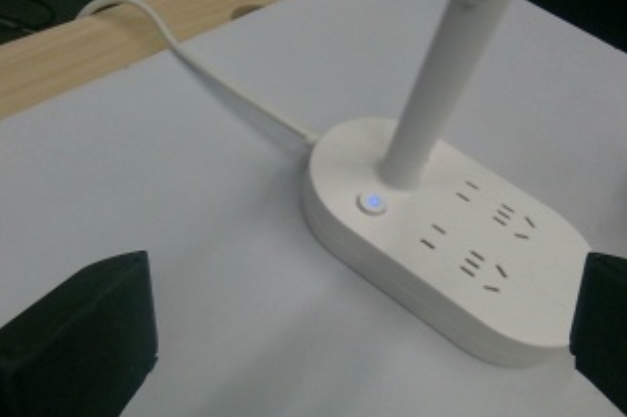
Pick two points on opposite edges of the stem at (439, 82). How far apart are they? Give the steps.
Actual span: about 2.0 cm
Endpoints: (420, 72), (460, 93)
Apparent span = sqrt((460 - 420)^2 + (93 - 72)^2) = 45 px
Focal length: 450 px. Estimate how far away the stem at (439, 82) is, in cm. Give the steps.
Depth = focal length * actual span / apparent span = 450 * 2.0 / 45 = 20.0 cm
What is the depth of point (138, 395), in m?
0.20
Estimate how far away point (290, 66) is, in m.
0.34
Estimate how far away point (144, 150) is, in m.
0.27
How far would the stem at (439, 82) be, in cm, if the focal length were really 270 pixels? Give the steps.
Depth = focal length * actual span / apparent span = 270 * 2.0 / 45 = 12.0 cm
